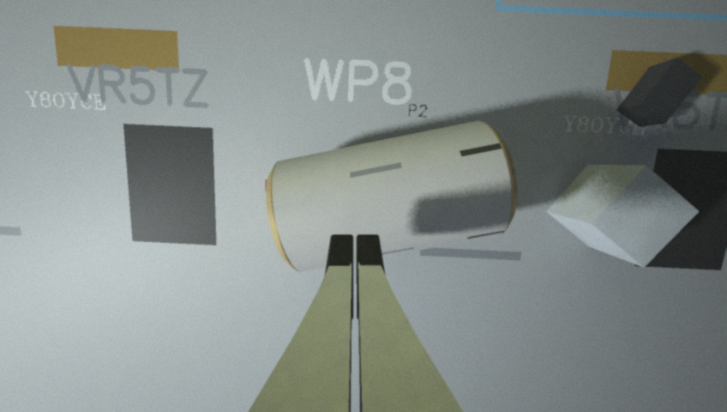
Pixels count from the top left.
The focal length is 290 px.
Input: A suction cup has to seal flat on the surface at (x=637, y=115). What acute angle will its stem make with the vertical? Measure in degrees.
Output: 90 deg.
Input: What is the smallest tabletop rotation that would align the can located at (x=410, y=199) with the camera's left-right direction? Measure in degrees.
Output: 11 deg.
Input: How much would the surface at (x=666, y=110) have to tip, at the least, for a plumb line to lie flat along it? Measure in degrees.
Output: 90 deg.
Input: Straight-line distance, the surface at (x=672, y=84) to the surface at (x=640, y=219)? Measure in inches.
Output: 3.4 inches.
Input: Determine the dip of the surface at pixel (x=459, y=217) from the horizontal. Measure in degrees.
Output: 22 deg.
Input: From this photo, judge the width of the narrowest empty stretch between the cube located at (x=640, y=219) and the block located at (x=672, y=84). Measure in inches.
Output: 1.5 inches.
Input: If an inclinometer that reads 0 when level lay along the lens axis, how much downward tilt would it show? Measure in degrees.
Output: 81 deg.
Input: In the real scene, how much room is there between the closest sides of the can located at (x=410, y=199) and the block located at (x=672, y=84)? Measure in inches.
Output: 4.0 inches.
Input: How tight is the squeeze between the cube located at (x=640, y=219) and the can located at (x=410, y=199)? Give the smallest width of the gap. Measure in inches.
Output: 1.9 inches.
